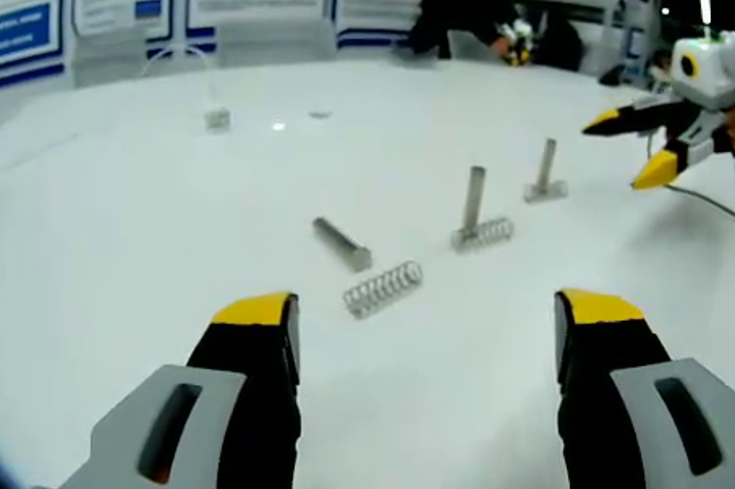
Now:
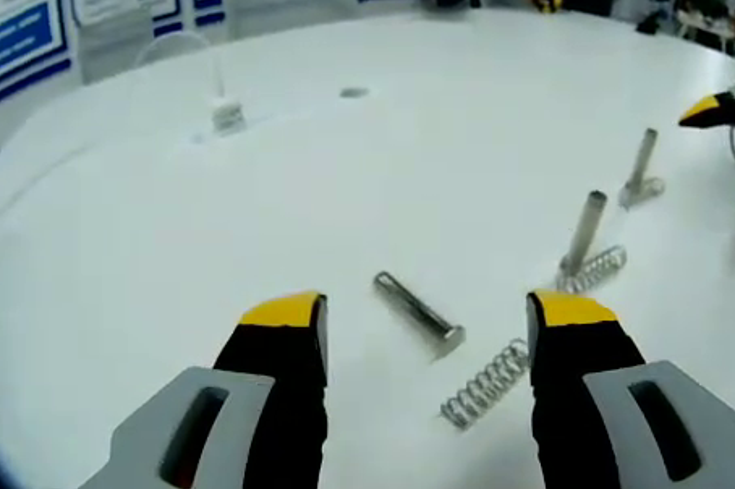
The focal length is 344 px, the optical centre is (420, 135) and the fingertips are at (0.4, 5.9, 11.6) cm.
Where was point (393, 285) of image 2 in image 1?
[325, 225]
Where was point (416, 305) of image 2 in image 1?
[339, 234]
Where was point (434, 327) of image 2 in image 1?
[348, 248]
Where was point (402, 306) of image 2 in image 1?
[330, 241]
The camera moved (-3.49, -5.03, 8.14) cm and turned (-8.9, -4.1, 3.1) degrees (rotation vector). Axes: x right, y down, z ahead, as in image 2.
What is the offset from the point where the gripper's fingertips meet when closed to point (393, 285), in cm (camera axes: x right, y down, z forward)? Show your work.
Same point in image 1: (325, 225)
Lens distortion: small
With the camera's turn undone = (325, 225) rotated by (8.9, 4.1, -3.1) degrees = (357, 173)
Shift in y = 173 - 285 = -112 px
Pixels from centre = 173 - 135 = 38 px
Depth = (focal length × move down - pixels from centre × move ahead) / shift = (344 × (-5.03) - 38 × 8.14) / (-112) = (-1730.32 - 309.32) / (-112) = -2039.64 / (-112) = 18.2 cm
Right of the camera ≈ -1.5 cm
Down from the camera ≈ 8.6 cm
From the fingertips = (right, down, depth) - fingertips = (-1.5, 8.6, 18.2) - (0.4, 5.9, 11.6) = (-1.9, 2.7, 6.6) cm
Between the fingers? no
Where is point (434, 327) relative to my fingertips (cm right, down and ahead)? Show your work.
Same point in image 1: (348, 248)
Lens distortion: too large to triangulate
Depth ≈ 14.7 cm
Right of the camera ≈ 0.7 cm
Down from the camera ≈ 9.3 cm
From the fingertips = (right, down, depth) - fingertips = (0.7, 9.3, 14.7) - (0.4, 5.9, 11.6) = (0.3, 3.4, 3.1) cm
Between the fingers? no
